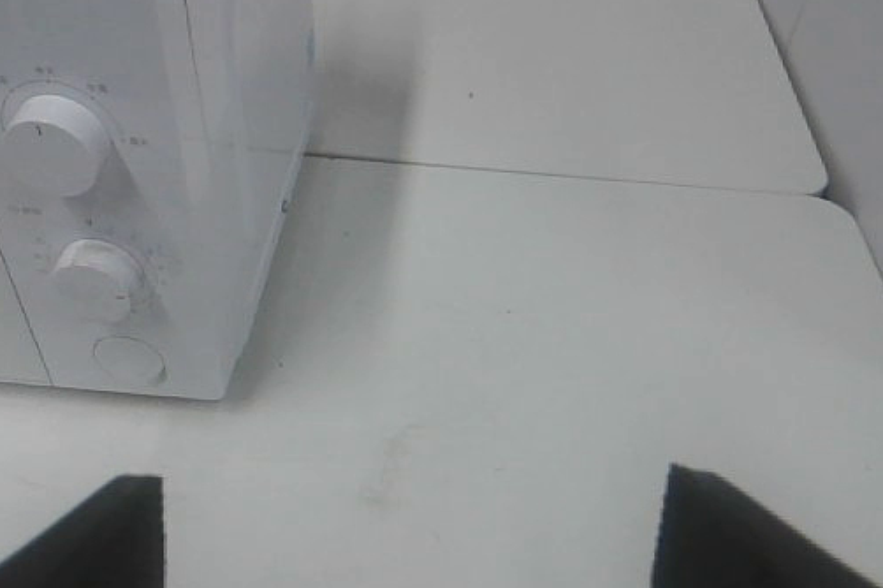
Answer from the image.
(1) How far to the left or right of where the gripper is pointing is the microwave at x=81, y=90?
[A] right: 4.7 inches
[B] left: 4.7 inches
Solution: B
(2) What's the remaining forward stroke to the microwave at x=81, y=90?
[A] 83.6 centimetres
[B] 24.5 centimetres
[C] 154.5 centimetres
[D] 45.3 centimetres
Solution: B
